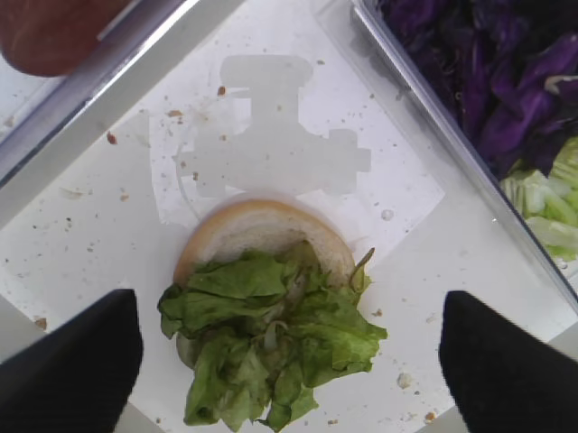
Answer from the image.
- Looking at this photo, would you say the spot at pixel x=539, y=375 is nearer to the camera than the spot at pixel x=103, y=409?
- Yep
- Tell me if the spot at pixel x=115, y=231 is beyond 90 millimetres from the camera.
- Yep
- what is distance of the spot at pixel x=178, y=153 to the camera
Use mm.
- 204 millimetres
- Tell me the depth offset from the spot at pixel x=554, y=362 to the spot at pixel x=180, y=185. Use mm.
- 126 millimetres
- The spot at pixel x=206, y=30 is less than 100 millimetres from camera, true?
- Nope
- I need the actual distance from the spot at pixel x=178, y=153 to the spot at pixel x=539, y=375, not the on-screen one. Use mm.
- 167 millimetres
- Can you estimate how far the spot at pixel x=554, y=362 is from the spot at pixel x=103, y=409? Use mm.
- 94 millimetres
